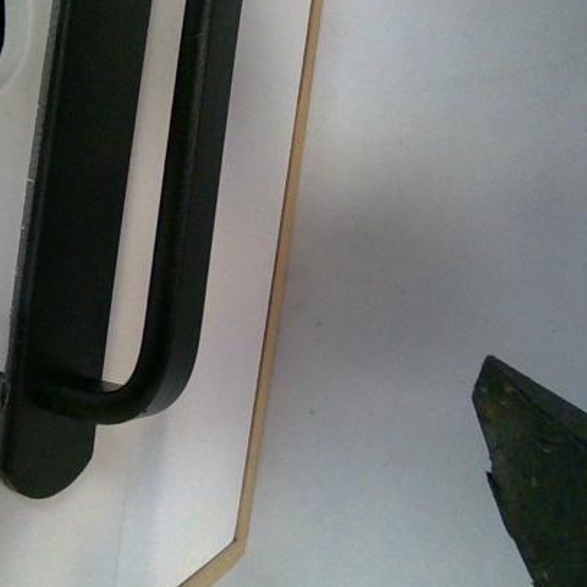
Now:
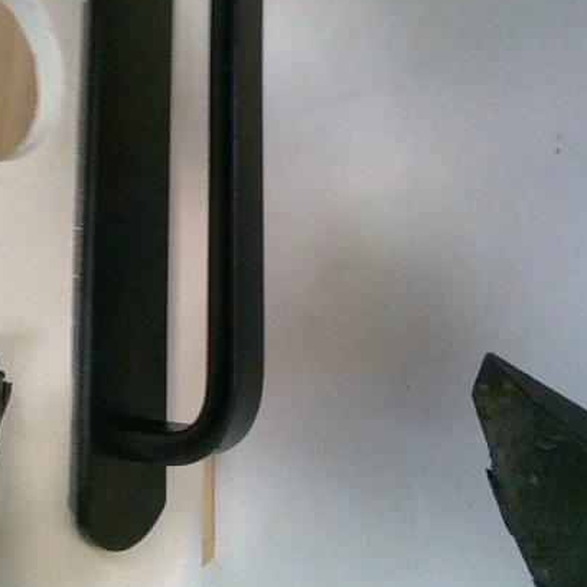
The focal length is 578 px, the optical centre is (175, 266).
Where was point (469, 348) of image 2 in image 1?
[577, 382]
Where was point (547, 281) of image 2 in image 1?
out of view
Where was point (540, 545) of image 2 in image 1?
on the gripper
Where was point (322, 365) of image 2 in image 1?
[397, 373]
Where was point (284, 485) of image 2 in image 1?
[334, 493]
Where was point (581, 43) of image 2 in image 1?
out of view
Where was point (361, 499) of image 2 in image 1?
[422, 521]
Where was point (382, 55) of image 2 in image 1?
[526, 33]
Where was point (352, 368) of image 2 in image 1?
[433, 382]
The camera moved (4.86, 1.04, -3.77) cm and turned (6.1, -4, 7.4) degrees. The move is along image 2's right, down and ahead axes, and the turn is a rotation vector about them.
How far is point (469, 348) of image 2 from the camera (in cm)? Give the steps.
Match in image 1: (577, 382)
Lens distortion: small
With the camera's turn undone = (577, 382) rotated by (-6.1, 4, -7.4) degrees = (668, 395)
Disparity in x = 668 − 469 = 199 px
Pixels from centre = 668 − 175 = 493 px
Depth = (focal length × move right − pixels from centre × move ahead) ÷ disparity = (578 × 4.86 − 493 × (-3.77)) ÷ 199 = (2809.08 − (-1858.61)) ÷ 199 = 4667.69 ÷ 199 = 23.5 cm
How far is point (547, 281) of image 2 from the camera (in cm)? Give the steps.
Match in image 1: out of view, so can't triangulate
Depth by eye ≈ 21.8 cm
